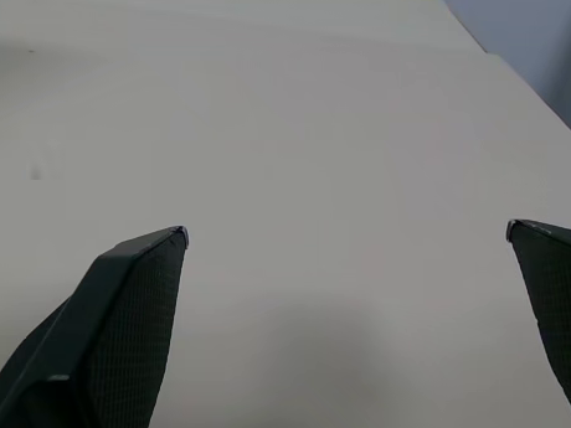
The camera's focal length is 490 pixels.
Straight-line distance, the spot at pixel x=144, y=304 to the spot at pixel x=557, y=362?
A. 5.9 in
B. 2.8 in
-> B. 2.8 in
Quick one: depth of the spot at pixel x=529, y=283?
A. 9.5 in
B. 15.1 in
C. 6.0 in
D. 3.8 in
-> D. 3.8 in
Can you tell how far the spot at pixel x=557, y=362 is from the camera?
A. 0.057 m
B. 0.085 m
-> B. 0.085 m
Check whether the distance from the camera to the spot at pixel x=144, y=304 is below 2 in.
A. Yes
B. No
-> B. No
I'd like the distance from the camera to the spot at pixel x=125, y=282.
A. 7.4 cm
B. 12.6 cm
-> A. 7.4 cm
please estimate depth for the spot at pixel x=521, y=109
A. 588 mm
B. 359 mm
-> B. 359 mm
